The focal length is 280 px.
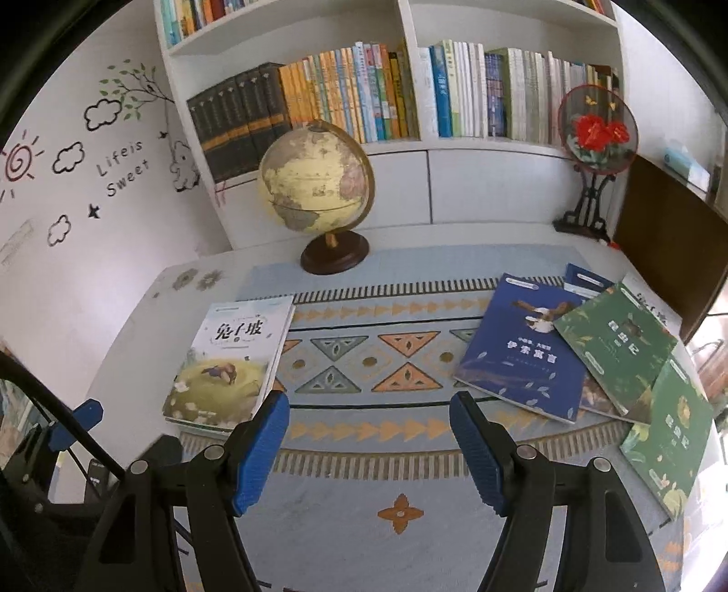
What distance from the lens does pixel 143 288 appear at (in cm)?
131.8

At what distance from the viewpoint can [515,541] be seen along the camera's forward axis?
0.136 feet

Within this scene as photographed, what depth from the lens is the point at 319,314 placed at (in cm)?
44.0

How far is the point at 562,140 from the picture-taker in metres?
0.370

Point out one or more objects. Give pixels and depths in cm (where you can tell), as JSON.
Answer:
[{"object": "globe", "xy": [313, 182], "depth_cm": 35.5}, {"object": "patterned mat", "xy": [364, 364], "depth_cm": 36.2}, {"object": "table", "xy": [136, 345], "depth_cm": 48.1}, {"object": "dark blue book", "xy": [523, 355], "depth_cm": 31.8}, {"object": "green book", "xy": [614, 342]}, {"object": "filled bookshelf", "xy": [409, 150], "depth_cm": 46.9}]

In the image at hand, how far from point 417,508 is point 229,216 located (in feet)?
2.255

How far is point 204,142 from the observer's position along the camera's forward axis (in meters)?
0.455

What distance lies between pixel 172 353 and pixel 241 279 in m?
0.216

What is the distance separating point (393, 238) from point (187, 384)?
0.465 meters

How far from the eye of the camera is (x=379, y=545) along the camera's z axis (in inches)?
8.25

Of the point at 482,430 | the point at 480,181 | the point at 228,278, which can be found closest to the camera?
the point at 482,430

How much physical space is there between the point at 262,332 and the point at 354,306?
14.8cm

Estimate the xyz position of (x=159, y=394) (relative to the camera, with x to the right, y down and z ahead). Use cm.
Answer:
(-36.4, 12.5, 37.8)

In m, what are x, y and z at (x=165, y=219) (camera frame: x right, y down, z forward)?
(-1.389, -0.710, 1.465)

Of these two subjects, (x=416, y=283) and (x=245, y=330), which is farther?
(x=416, y=283)

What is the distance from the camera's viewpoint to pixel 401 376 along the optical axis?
0.342 metres

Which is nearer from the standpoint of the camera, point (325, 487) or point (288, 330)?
point (325, 487)

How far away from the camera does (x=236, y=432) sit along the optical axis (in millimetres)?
84
